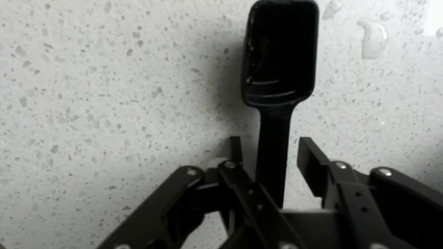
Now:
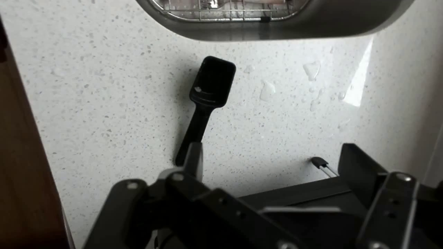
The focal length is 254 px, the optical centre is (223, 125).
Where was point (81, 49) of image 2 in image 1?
[14, 86]
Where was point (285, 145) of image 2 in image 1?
[422, 123]
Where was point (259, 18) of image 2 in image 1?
out of view
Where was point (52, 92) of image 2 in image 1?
[2, 181]
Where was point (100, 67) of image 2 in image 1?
[64, 107]
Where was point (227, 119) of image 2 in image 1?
[317, 114]
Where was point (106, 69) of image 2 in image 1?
[77, 105]
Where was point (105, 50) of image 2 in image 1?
[58, 71]
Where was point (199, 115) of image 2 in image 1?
[273, 128]
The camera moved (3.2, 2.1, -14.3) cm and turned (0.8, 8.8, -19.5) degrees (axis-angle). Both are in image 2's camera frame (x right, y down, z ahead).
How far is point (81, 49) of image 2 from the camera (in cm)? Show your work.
In image 1: (14, 86)
Lens distortion: small
Without the rotation = (14, 86) rotated by (-0.8, -8.8, 19.5) degrees = (-30, -1)
Shift in x = -30 - 81 = -111 px
Pixels from centre = -30 - 223 = -253 px
Depth = (focal length * move right - pixels from centre * move ahead) / shift = (254 * 3.2 - (-253) * (-14.3)) / (-111) = (812.8 - 3617.9) / (-111) = -2805.1 / (-111) = 25.3 cm
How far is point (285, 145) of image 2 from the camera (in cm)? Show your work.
In image 1: (422, 123)
Lens distortion: small
Without the rotation = (422, 123) rotated by (-0.8, -8.8, 19.5) degrees = (356, 181)
Shift in x = 356 - 285 = 71 px
Pixels from centre = 356 - 223 = 133 px
Depth = (focal length * move right - pixels from centre * move ahead) / shift = (254 * 3.2 - 133 * (-14.3)) / 71 = (812.8 - (-1901.9)) / 71 = 2714.7 / 71 = 38.2 cm
